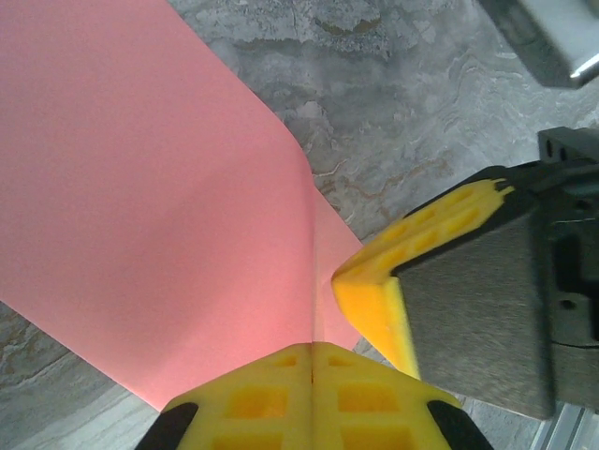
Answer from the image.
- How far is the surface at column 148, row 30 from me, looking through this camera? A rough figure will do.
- 0.12 m
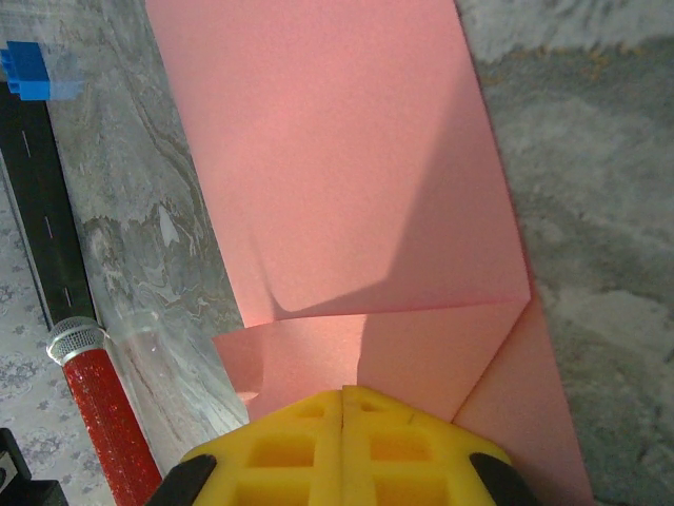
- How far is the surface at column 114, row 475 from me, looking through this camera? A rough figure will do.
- 0.35 m
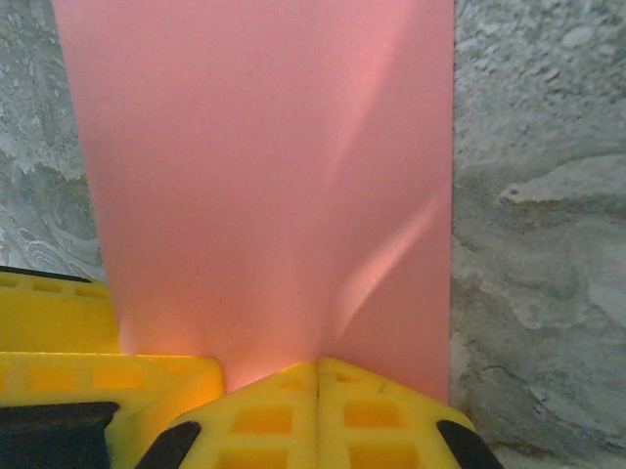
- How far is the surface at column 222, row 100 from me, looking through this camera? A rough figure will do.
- 0.09 m
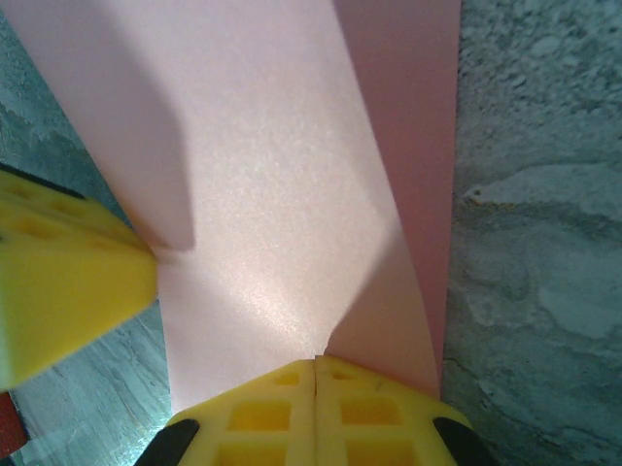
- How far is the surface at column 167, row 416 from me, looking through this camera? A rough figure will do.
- 0.15 m
